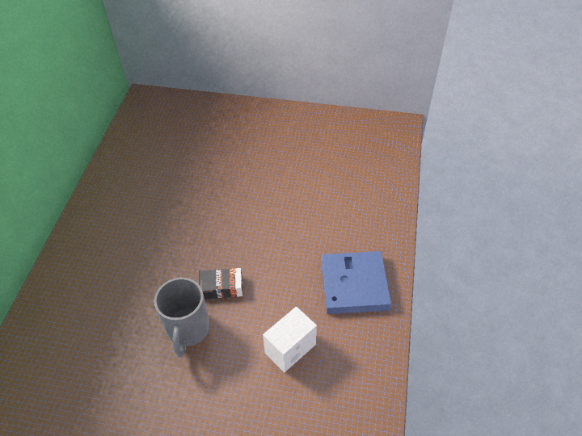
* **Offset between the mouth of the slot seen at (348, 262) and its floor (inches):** 0.4
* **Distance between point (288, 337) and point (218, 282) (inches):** 6.9
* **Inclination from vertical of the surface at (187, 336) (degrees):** 1
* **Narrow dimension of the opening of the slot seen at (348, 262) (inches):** 0.5
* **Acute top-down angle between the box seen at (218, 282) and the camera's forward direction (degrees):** 87
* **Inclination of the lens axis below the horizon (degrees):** 52
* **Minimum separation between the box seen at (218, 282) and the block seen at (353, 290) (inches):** 5.6
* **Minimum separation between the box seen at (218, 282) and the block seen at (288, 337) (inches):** 4.2
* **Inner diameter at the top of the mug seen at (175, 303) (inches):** 2.7
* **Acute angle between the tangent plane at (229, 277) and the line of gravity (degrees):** 90
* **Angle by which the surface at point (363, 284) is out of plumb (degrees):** 90
